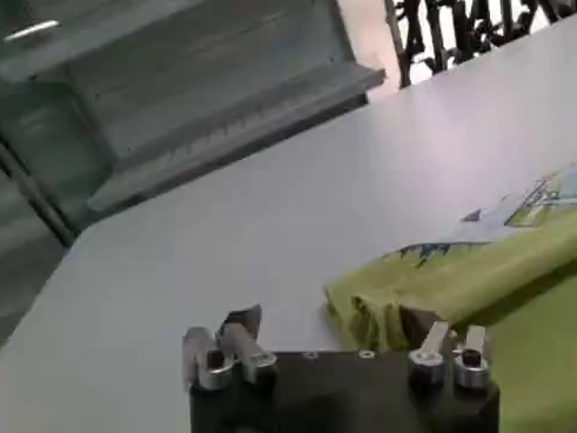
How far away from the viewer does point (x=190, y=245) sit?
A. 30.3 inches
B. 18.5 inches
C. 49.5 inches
B.
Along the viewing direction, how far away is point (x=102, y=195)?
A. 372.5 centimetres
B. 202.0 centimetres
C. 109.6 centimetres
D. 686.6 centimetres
C.
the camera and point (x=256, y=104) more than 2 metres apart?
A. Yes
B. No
B.
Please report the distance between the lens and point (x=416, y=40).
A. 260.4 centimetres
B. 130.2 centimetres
B.
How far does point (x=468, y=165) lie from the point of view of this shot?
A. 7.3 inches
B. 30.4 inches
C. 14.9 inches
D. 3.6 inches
C.
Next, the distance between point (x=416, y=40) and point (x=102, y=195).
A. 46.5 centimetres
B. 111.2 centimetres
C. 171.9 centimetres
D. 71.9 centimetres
B.
